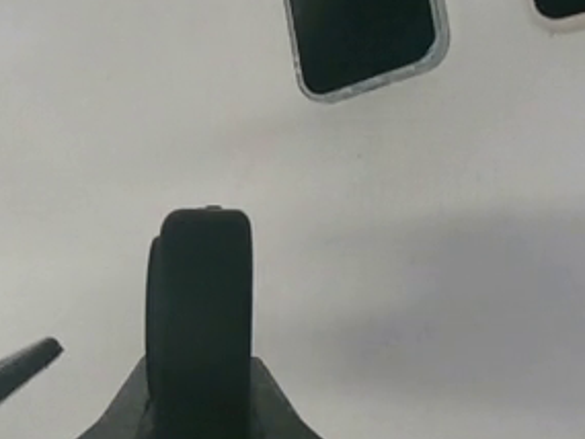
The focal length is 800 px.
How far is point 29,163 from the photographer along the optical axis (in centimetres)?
51.8

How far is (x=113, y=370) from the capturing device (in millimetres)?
468

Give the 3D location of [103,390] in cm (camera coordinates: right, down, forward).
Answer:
(-11.5, 10.4, 47.2)

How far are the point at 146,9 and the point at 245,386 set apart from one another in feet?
1.308

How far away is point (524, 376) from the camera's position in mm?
343

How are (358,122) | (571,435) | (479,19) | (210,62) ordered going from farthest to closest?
(210,62), (358,122), (479,19), (571,435)

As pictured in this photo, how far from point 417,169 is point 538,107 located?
0.189 feet

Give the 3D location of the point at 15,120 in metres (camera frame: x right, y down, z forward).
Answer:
(-0.186, -0.067, 0.527)

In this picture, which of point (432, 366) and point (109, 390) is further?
point (109, 390)

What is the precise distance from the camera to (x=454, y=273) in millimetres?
361

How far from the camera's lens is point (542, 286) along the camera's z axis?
342mm

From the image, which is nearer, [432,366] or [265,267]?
[432,366]

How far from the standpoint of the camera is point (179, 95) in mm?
452

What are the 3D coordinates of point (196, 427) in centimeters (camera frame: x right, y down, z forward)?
(-1.2, 2.7, 10.0)

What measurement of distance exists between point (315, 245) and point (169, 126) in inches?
4.62

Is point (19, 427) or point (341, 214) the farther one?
point (19, 427)

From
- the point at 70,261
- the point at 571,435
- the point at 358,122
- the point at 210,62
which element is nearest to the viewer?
the point at 571,435

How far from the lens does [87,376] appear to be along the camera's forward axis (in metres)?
0.480

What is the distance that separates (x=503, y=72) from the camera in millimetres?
356

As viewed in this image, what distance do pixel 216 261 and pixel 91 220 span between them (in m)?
0.391

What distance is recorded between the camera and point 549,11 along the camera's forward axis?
1.109ft

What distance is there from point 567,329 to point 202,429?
266 mm
